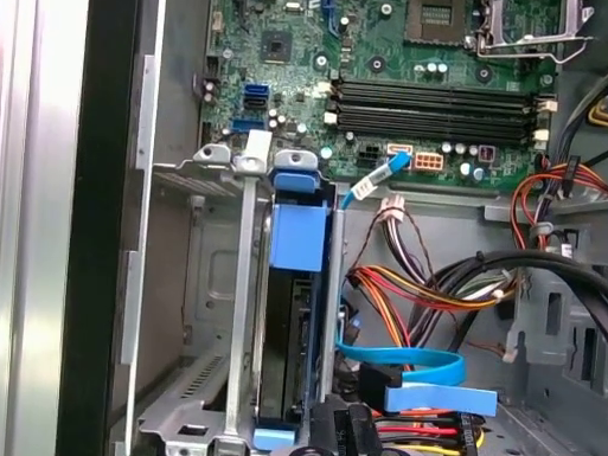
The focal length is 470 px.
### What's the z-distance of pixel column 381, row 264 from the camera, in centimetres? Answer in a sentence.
From where the picture was taken, pixel column 381, row 264 is about 33.7 centimeters away.

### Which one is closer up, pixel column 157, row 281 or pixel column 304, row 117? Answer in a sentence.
Comparing pixel column 157, row 281 with pixel column 304, row 117, the nearer to the camera is pixel column 157, row 281.

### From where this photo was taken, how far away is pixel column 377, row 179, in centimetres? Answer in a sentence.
From the look of it, pixel column 377, row 179 is 28.0 centimeters from the camera.

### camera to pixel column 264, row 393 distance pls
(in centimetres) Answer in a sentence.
From where the picture was taken, pixel column 264, row 393 is about 19.2 centimeters away.

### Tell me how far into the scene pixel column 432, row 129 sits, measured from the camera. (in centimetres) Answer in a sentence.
Along the camera's viewing axis, pixel column 432, row 129 is 32.2 centimeters out.

